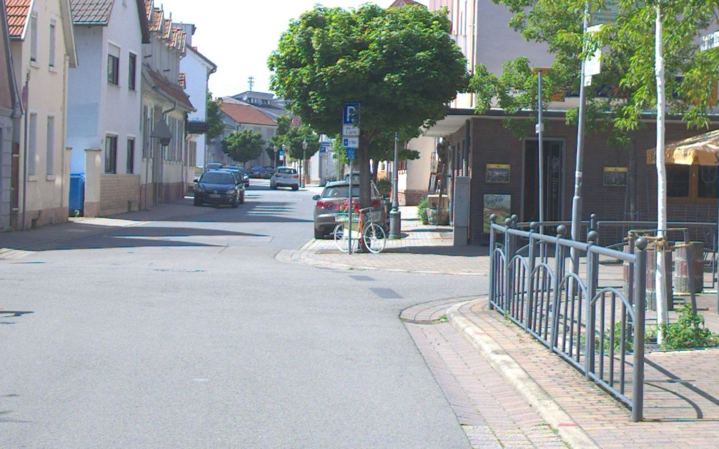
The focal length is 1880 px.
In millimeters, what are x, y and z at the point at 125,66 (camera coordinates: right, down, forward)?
(-7243, -4835, 58170)

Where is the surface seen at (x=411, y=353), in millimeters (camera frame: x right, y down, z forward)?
(439, 1081, 15913)

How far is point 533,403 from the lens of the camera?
485 inches

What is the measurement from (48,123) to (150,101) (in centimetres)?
1698

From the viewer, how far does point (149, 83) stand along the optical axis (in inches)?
2474

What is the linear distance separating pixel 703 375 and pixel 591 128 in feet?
89.4

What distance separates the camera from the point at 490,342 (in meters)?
16.5

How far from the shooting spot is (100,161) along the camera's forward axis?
57.5 m

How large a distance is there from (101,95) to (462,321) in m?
38.4

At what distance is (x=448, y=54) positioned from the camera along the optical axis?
1464 inches

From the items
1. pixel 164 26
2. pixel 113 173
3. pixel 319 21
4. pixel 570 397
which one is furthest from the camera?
pixel 164 26

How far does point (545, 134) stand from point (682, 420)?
2955 cm

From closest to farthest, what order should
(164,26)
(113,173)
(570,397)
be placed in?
(570,397) < (113,173) < (164,26)

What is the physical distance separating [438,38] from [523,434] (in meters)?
27.0

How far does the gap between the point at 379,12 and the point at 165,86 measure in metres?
29.1

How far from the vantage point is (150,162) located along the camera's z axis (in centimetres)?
6501

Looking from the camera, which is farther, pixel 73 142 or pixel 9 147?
pixel 73 142

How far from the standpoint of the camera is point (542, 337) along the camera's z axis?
16.5 meters

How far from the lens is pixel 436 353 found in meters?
15.9

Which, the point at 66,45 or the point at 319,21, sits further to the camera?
the point at 66,45

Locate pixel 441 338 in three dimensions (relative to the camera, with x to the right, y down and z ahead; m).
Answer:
(0.78, 1.08, 18.10)

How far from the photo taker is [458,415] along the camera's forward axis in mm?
11376

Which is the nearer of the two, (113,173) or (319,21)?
(319,21)
